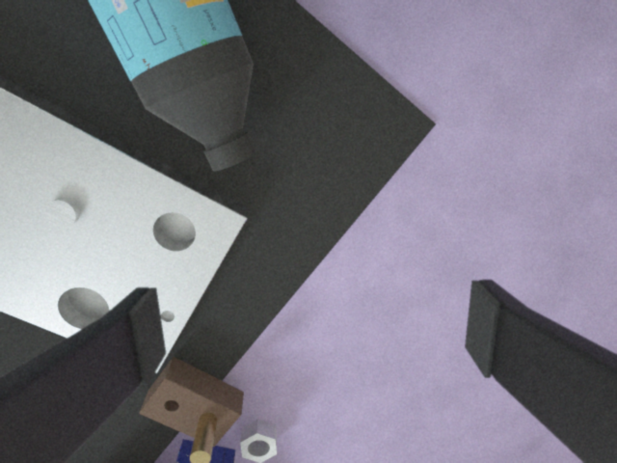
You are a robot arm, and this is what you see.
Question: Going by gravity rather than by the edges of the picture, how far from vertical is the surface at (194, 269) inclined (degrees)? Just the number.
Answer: 90

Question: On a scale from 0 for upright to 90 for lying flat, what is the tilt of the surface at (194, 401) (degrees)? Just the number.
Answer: 90

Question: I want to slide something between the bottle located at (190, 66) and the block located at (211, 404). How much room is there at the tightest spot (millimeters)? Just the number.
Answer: 178

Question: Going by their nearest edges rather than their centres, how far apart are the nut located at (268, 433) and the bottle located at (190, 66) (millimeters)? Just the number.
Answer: 248

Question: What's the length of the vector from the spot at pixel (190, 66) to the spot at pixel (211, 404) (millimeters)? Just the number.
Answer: 263

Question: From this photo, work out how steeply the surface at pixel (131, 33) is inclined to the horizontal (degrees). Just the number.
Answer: 25

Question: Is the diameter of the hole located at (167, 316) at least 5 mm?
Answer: yes

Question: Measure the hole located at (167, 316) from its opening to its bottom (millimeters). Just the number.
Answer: 4

